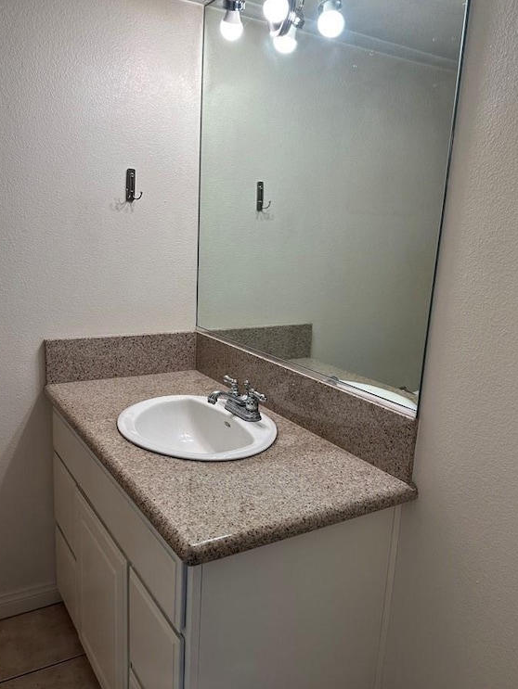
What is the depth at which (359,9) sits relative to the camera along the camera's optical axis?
145 cm

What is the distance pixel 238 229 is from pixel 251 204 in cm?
10

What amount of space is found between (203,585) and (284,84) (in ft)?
4.83

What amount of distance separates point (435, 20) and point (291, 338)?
906 millimetres

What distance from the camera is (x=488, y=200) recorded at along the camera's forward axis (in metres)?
1.07

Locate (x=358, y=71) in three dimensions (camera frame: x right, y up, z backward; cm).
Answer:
(27, 74, -149)

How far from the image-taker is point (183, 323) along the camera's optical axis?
2.12m

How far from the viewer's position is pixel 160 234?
2.00 metres

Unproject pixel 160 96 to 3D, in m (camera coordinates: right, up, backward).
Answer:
(-0.35, 0.86, -1.91)

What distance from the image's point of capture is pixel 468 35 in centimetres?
110

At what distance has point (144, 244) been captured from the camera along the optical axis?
77.5 inches

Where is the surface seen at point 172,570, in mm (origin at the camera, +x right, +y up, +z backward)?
(-168, -437, -1046)

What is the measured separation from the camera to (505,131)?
1.03 meters

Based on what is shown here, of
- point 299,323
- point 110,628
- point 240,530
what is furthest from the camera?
point 299,323

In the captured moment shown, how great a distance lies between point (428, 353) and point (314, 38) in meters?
1.00

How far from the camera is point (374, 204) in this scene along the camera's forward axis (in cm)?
145

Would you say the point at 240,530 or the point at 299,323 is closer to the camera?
the point at 240,530

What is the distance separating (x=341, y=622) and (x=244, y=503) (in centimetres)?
42

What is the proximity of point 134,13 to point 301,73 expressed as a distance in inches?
24.5

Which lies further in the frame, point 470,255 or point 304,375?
point 304,375

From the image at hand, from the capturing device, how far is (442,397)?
119 cm

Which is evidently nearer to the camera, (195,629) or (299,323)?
(195,629)

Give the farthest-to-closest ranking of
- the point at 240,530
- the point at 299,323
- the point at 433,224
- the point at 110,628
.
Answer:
1. the point at 299,323
2. the point at 110,628
3. the point at 433,224
4. the point at 240,530
